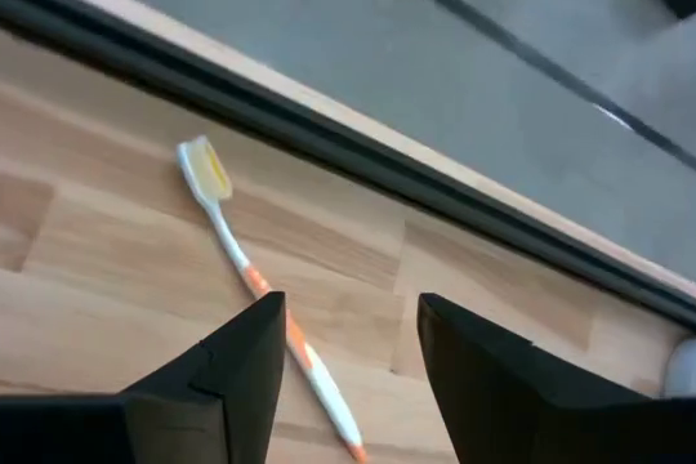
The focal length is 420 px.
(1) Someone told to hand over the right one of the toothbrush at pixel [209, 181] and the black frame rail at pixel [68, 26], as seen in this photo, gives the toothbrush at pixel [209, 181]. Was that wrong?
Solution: no
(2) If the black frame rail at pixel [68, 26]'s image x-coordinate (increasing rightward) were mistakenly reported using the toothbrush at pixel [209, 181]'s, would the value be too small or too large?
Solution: too large
